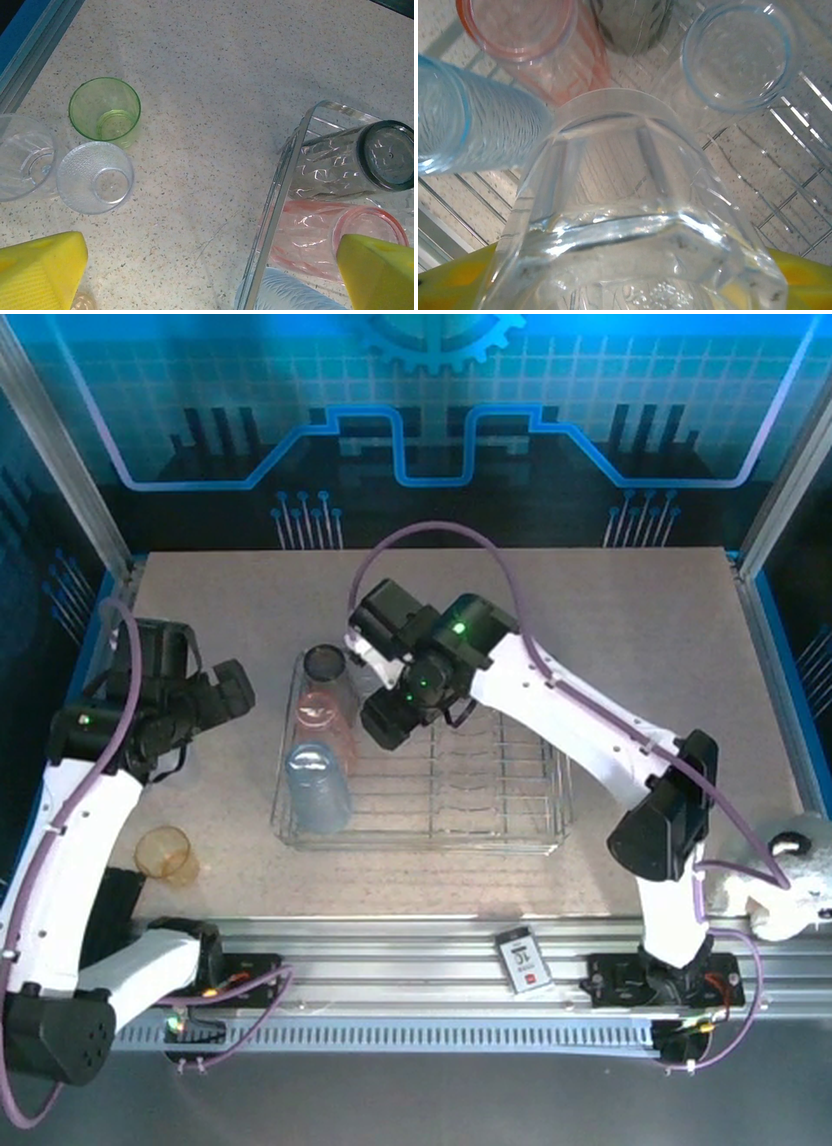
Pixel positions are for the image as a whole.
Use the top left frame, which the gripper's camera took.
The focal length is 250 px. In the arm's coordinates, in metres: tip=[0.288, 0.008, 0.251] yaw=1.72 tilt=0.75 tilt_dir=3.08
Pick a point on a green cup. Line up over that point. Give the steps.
Green cup: pixel (105, 108)
Spot straight below the gripper: (175, 228)
Offset right in the picture ≈ -0.100 m
Offset up in the picture ≈ 0.151 m
Picture right, in the arm's axes = (cos(yaw), sin(yaw)) = (cos(1.72), sin(1.72)) = (-0.149, 0.989)
Picture up, in the arm's axes = (-sin(yaw), cos(yaw)) = (-0.989, -0.149)
Move = offset right × picture right + offset up × picture up = -0.100 × (-0.149, 0.989) + 0.151 × (-0.989, -0.149) = (-0.134, -0.121) m
New position = tip + move = (0.288, 0.008) + (-0.134, -0.121) = (0.154, -0.113) m
Length of the move = √((-0.134)² + (-0.121)²) = 0.181 m
Already lined up (within 0.02 m)? 0.181 ≥ 0.02, so no
